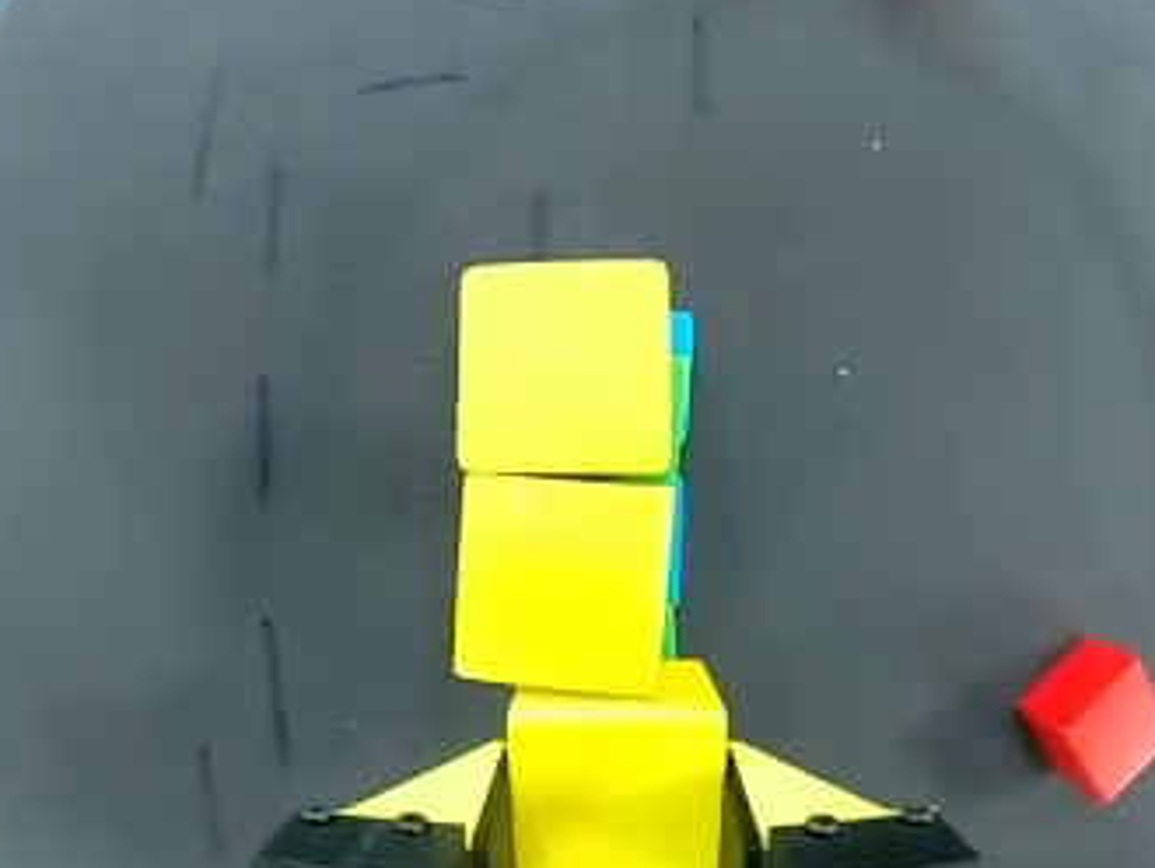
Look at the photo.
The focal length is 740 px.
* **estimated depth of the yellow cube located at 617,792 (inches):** 4.0
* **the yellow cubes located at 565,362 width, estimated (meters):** 0.030
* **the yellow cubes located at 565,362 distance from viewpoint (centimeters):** 10.2
